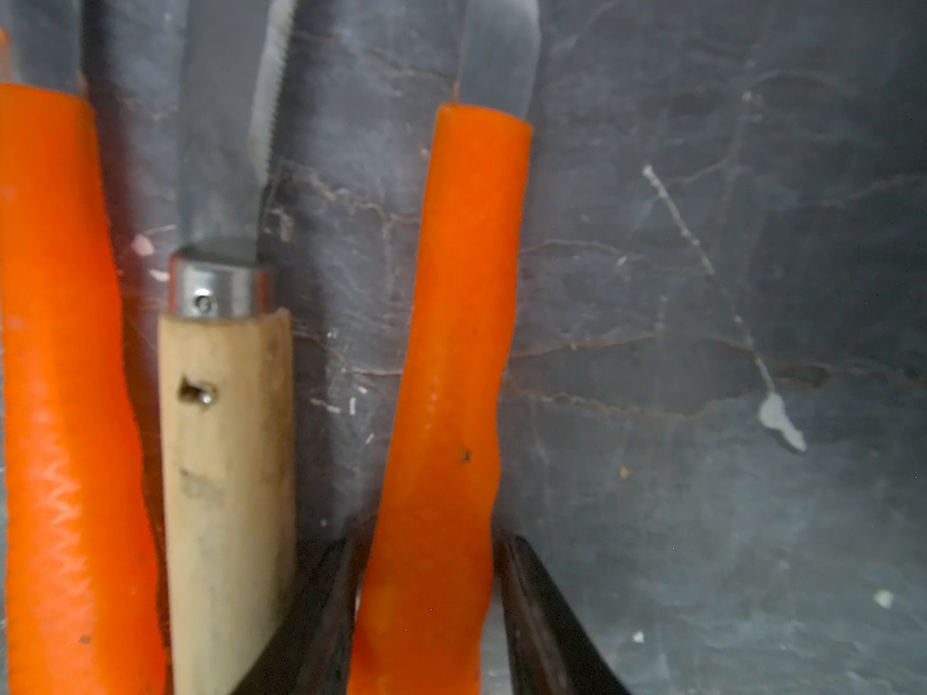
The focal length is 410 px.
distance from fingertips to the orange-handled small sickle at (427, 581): 1.8 cm
